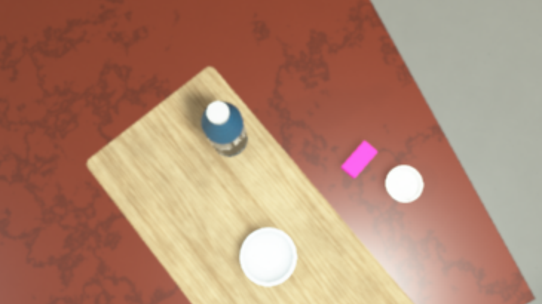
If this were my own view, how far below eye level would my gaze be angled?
80°.
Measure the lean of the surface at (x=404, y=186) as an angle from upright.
90°.
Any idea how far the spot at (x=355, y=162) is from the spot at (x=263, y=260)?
222 mm.
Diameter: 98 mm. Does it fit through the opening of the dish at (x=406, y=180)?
Nope.
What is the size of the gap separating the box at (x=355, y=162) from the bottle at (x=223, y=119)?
166 mm.
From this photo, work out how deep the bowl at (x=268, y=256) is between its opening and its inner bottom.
40 mm.
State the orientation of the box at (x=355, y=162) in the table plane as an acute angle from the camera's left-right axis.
48°.
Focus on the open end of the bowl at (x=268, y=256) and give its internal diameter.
80 mm.
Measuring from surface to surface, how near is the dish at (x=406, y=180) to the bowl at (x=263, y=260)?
181 mm.
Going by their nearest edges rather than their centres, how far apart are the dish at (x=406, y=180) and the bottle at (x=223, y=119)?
243 mm.
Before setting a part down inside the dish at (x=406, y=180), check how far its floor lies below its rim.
19 mm.
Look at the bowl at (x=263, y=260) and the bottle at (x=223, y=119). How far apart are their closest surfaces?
134 mm.
